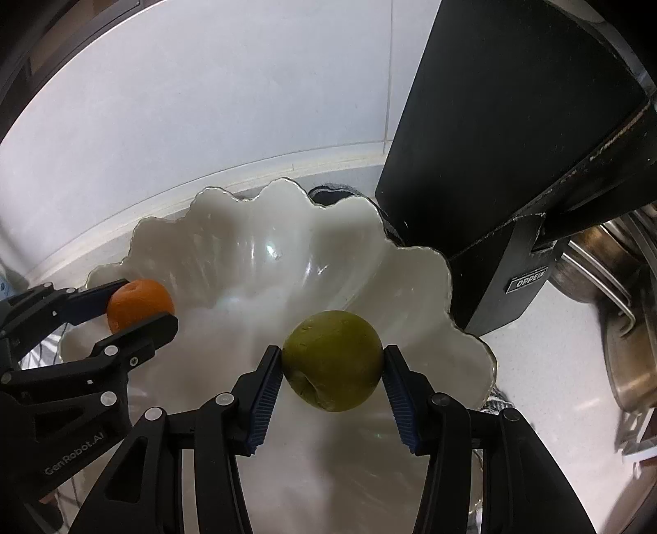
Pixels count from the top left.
Estimate the camera's range to pixel (x=511, y=151). Reply in plain English. Measured from the camera, pixel (x=511, y=151) is 7 cm away.
Which one is more in the foreground, pixel (x=130, y=327) or pixel (x=213, y=97)? Reply in plain English. Of pixel (x=130, y=327) and pixel (x=213, y=97), the shallower in depth is pixel (x=130, y=327).
Pixel (x=239, y=296) is how far from the camera? Reply in plain English. In camera coordinates, pixel (x=239, y=296) has a depth of 19 cm.
Which of pixel (x=388, y=141) and pixel (x=131, y=395) is at the greater distance from the camera? Reply in plain English. Between pixel (x=131, y=395) and pixel (x=388, y=141), the one that lies farther from the camera is pixel (x=388, y=141).
